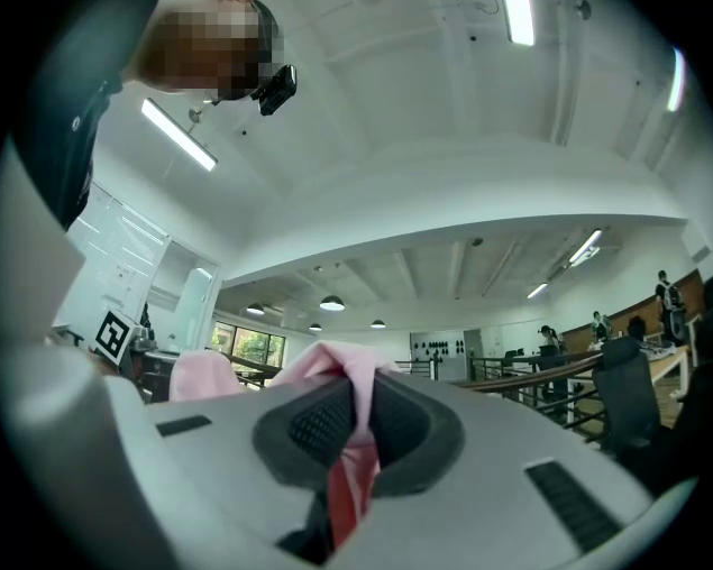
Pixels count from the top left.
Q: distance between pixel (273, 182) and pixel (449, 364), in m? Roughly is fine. 9.35 m
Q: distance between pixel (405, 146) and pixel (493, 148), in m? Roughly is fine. 1.22 m
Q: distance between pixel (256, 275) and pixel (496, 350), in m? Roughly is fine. 8.43 m
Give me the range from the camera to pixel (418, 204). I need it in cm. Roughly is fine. 154 cm
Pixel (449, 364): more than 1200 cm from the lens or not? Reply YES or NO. NO
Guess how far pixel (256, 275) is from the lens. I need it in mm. 2384 mm
